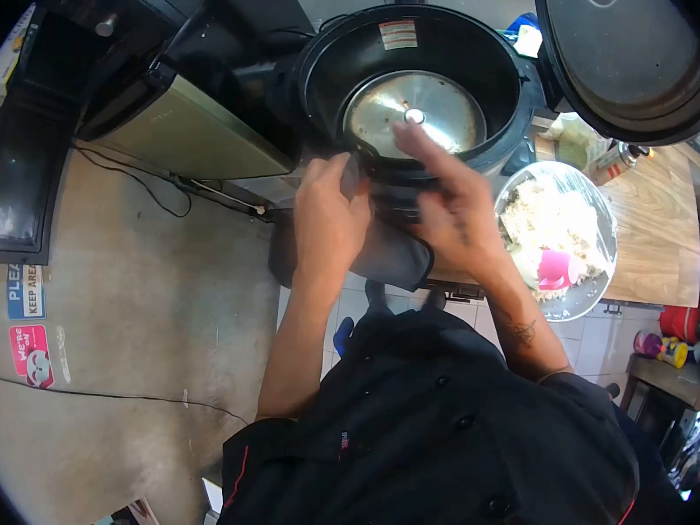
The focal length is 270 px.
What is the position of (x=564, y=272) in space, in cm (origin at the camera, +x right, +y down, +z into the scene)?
(39.5, 1.7, 38.1)

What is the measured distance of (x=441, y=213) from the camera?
0.248 metres

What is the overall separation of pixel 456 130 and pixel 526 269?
0.305 m

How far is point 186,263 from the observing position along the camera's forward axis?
3.057 ft

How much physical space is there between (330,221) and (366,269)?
14.74 inches

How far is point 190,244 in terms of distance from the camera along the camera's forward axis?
3.092 feet

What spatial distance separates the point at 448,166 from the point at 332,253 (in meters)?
0.146

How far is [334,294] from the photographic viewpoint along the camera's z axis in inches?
11.72

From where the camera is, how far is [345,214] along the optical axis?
28.4 cm

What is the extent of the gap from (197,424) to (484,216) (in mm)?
1365

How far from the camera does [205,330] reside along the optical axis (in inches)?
40.72

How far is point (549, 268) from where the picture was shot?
401mm

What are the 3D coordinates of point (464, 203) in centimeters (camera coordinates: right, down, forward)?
(10.6, -5.5, 23.0)

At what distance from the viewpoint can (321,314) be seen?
0.988 ft

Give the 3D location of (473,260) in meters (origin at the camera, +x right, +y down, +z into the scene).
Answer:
(0.124, -0.002, 0.251)

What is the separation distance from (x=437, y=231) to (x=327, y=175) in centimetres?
13.3

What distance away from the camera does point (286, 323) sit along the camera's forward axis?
0.317m
